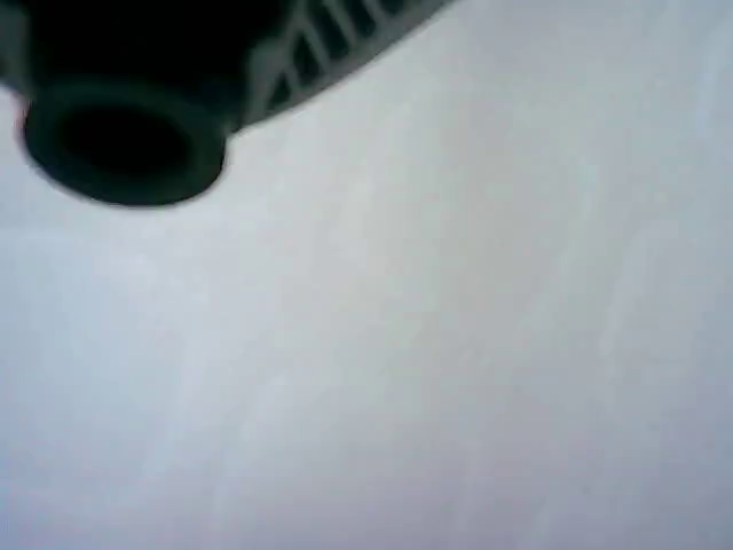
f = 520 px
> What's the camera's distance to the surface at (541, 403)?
27.1 cm
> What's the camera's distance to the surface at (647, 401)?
27.0 cm
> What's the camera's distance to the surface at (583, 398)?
27.0 cm
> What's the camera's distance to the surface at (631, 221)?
26.2 cm
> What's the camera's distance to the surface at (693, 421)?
27.0 cm
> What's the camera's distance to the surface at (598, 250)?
26.4 cm
